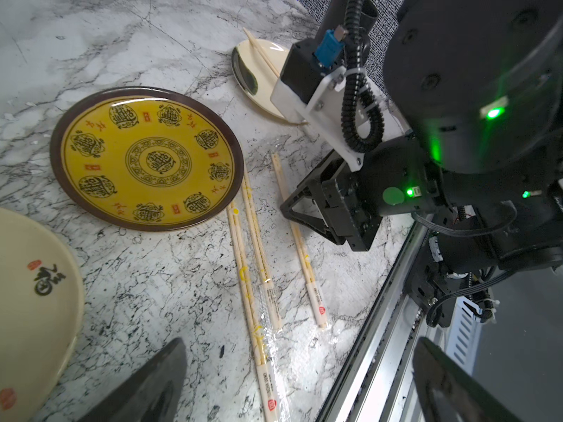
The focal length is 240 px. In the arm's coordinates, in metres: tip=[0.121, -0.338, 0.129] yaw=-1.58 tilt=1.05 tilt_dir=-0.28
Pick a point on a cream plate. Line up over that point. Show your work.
Cream plate: pixel (17, 287)
Spot straight below the gripper: (232, 353)
Offset right in the picture ≈ -0.139 m
Offset up in the picture ≈ 0.033 m
Picture right, in the arm's axes = (cos(yaw), sin(yaw)) = (cos(-1.58), sin(-1.58)) = (-0.009, -1.000)
Picture up, in the arm's axes = (-sin(yaw), cos(yaw)) = (1.000, -0.009)
Move = offset right * picture right + offset up * picture up = -0.139 * (-0.009, -1.000) + 0.033 * (1.000, -0.009) = (0.034, 0.139) m
Goal = tip + move = (0.121, -0.338) + (0.034, 0.139) = (0.155, -0.199) m
Length of the move = sqrt(0.034^2 + 0.139^2) = 0.143 m
Lined up before the move (within 0.02 m)? 0.143 >= 0.02, so no
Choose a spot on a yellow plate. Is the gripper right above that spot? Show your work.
Yellow plate: pixel (148, 157)
Spot straight below the gripper: (232, 353)
Offset right in the picture ≈ -0.098 m
Offset up in the picture ≈ 0.147 m
Picture right, in the arm's axes = (cos(yaw), sin(yaw)) = (cos(-1.58), sin(-1.58)) = (-0.009, -1.000)
Picture up, in the arm's axes = (-sin(yaw), cos(yaw)) = (1.000, -0.009)
Move = offset right * picture right + offset up * picture up = -0.098 * (-0.009, -1.000) + 0.147 * (1.000, -0.009) = (0.148, 0.097) m
Goal = tip + move = (0.121, -0.338) + (0.148, 0.097) = (0.269, -0.241) m
Length of the move = sqrt(0.148^2 + 0.097^2) = 0.177 m
Lined up (within 0.02 m)? 0.177 >= 0.02, so no
